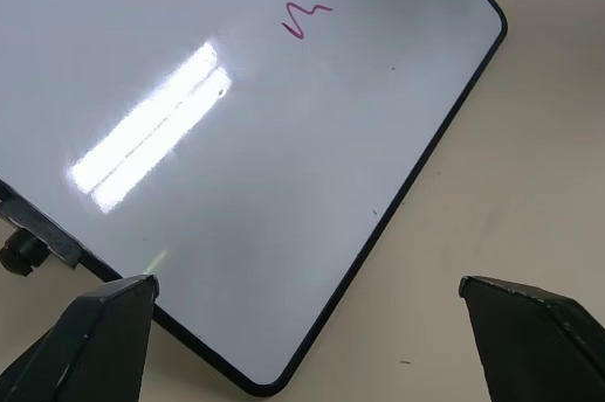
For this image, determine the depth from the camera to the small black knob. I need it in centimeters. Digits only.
13.2
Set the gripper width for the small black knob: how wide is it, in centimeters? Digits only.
1.3
